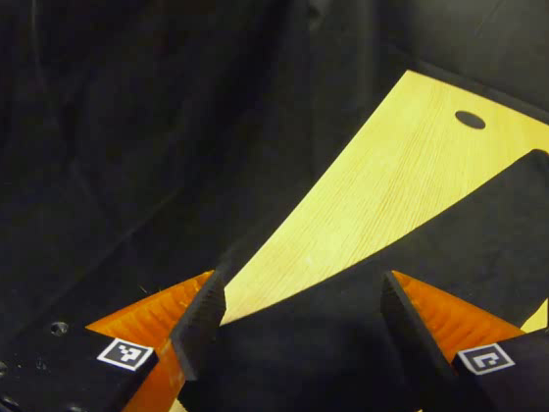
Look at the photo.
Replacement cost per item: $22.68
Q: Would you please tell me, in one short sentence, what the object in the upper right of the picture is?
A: It is a light wooden board with an oval hole near one end.
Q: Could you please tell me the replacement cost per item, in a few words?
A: $22.68 per item
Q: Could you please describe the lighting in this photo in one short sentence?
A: The scene is dimly lit, with much of it in deep shadow.
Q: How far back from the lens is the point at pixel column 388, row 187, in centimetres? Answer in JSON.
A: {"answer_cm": 26.3}
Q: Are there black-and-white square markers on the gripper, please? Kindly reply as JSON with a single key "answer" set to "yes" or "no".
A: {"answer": "yes"}
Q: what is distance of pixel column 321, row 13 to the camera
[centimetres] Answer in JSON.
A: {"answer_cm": 60.0}
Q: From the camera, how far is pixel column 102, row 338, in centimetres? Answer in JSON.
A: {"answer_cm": 7.8}
